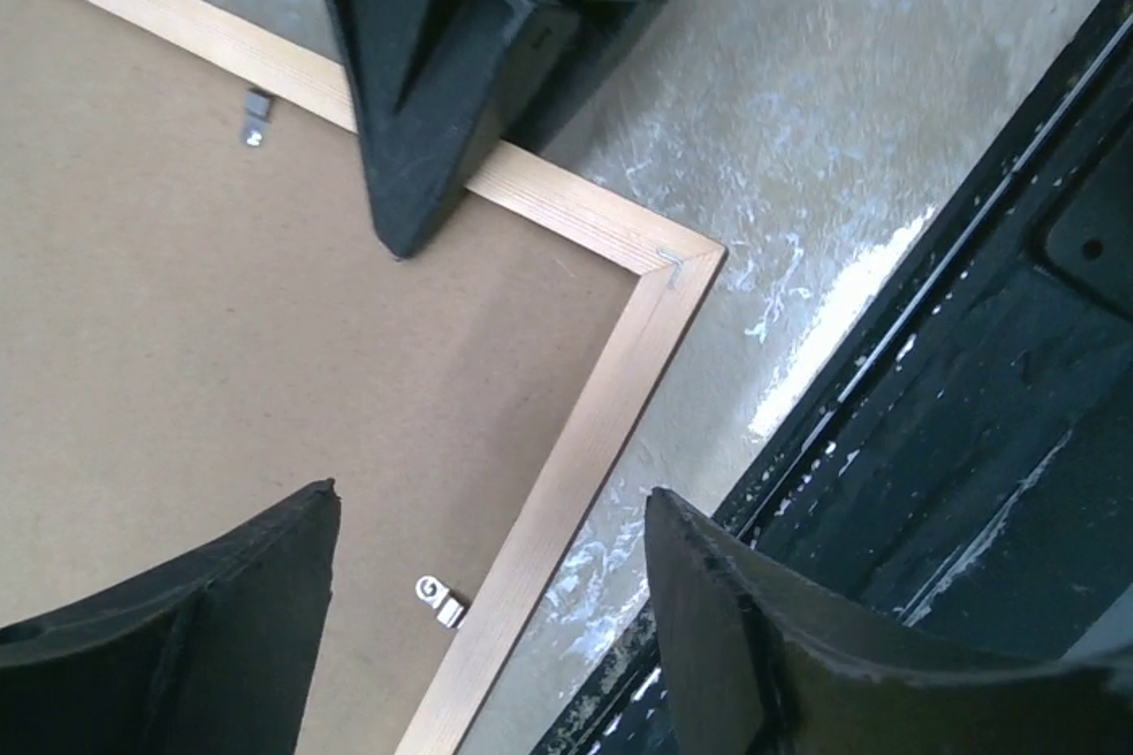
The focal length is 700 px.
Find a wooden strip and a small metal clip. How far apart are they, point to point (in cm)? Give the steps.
Wooden strip: pixel (526, 185), depth ≈ 19.6 cm
Small metal clip: pixel (435, 594), depth ≈ 26.7 cm
Offset in the image plane ≈ 14.1 cm
Depth offset = 26.7 - 19.6 = 7.1 cm
Distance = √(offset in the image plane² + depth offset²) = √(14.1² + 7.1²) = 15.8 cm
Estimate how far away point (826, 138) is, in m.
0.228
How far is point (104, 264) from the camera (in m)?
0.263
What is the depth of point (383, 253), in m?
0.245
